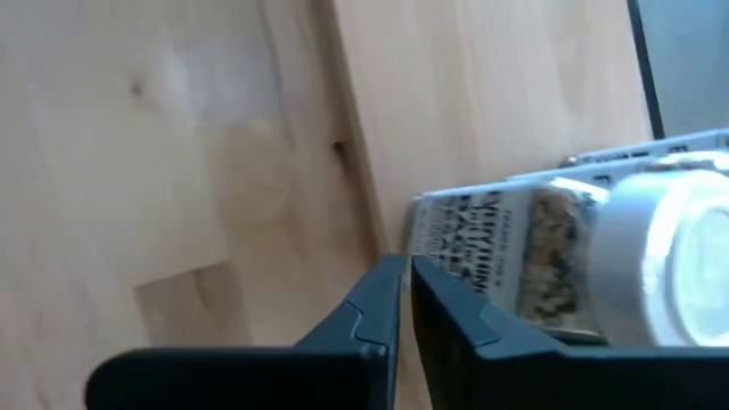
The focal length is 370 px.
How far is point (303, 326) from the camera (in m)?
0.196
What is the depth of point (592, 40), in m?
0.219
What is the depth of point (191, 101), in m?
0.180
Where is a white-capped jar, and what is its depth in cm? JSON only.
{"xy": [519, 235], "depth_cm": 10.7}
